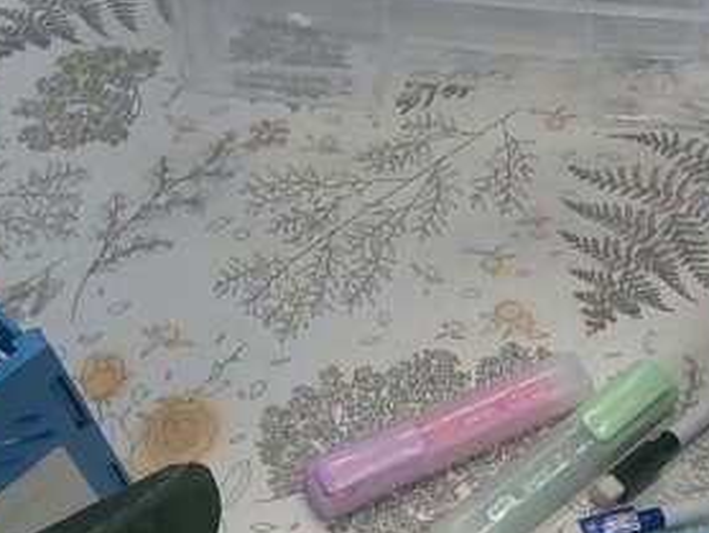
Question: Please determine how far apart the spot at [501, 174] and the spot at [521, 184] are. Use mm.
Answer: 11

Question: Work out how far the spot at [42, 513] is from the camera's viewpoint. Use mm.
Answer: 323

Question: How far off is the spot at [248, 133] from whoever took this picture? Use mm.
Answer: 474

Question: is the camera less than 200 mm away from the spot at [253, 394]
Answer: No.

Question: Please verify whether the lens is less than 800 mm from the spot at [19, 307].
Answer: Yes.

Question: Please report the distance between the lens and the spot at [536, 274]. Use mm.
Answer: 431

